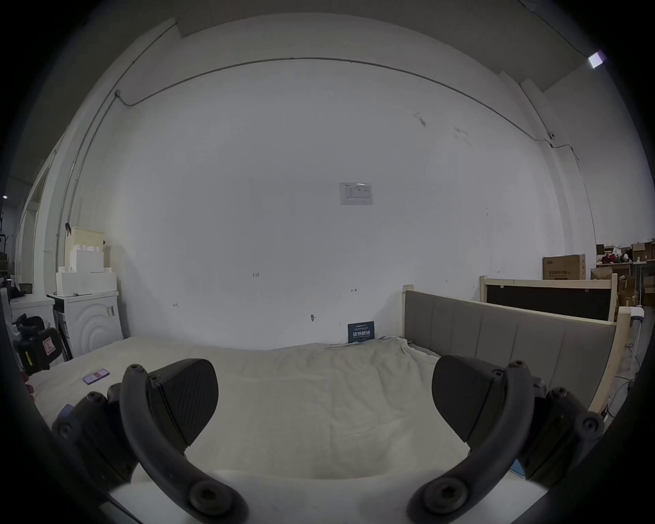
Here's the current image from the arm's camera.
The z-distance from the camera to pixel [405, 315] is 1125 mm.
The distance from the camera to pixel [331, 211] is 1225 mm.
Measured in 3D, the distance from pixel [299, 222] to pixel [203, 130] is 1173 mm.
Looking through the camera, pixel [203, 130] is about 1123 mm away.
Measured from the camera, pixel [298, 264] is 1188 mm away.
